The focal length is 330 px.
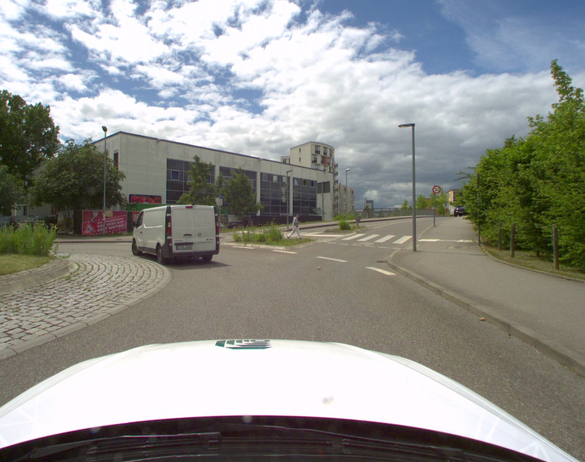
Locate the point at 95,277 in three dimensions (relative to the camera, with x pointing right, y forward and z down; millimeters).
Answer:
(-4756, 7466, 1121)

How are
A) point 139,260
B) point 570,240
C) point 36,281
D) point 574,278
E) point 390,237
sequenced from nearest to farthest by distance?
point 36,281
point 574,278
point 570,240
point 139,260
point 390,237

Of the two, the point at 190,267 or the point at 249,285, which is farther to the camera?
the point at 190,267

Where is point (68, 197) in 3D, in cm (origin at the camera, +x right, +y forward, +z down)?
(-1730, 2322, -250)

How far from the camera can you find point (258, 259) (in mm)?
12065

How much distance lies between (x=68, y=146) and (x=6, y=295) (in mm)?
23461

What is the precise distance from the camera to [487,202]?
52.0ft

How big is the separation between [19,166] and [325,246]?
150ft

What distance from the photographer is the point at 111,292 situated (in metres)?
5.97

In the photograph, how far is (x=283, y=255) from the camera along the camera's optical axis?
13.1m

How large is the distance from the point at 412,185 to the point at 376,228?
46.4 ft

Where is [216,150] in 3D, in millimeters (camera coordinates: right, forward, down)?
(-10098, 41805, -10348)

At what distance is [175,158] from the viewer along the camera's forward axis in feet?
121

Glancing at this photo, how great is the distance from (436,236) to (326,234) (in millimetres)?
6463

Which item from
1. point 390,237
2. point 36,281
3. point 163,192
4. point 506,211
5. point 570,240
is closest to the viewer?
point 36,281

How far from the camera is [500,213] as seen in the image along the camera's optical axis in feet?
46.5

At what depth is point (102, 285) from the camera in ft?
21.7

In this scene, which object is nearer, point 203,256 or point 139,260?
point 203,256

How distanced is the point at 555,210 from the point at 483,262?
6.93ft

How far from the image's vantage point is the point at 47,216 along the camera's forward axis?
3661 cm

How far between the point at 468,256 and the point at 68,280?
1193 centimetres

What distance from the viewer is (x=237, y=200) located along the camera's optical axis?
121ft

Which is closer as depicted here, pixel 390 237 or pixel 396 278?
pixel 396 278
